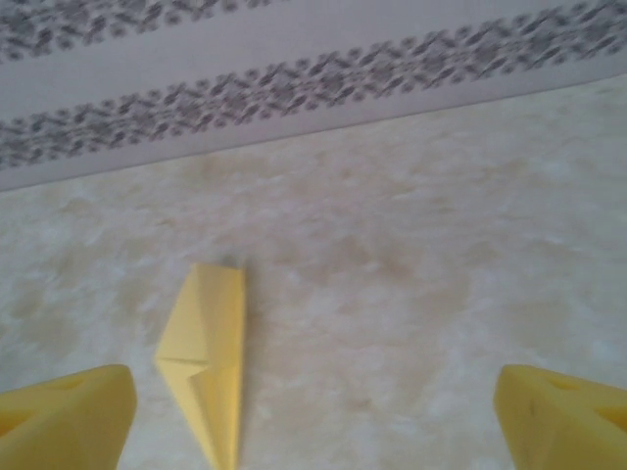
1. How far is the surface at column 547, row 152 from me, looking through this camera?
45.0 cm.
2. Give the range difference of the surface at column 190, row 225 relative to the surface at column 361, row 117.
-8.0 cm.
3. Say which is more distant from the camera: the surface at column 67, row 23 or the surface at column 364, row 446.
The surface at column 67, row 23.
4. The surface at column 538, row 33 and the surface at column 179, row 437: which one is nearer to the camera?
The surface at column 179, row 437.
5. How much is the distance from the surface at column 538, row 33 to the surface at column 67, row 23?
52.4 cm.
